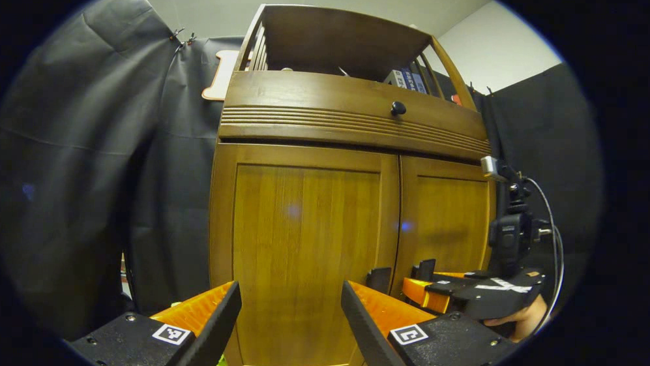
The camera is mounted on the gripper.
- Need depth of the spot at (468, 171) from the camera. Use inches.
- Maybe 13.2in.
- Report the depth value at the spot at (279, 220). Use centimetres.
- 24.7cm or so.
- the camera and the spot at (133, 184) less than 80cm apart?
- Yes
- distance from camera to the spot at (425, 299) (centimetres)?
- The spot at (425, 299) sits about 19.6cm away.
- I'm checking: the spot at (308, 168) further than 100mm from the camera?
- Yes
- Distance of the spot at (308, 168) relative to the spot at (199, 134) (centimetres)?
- 55.5cm
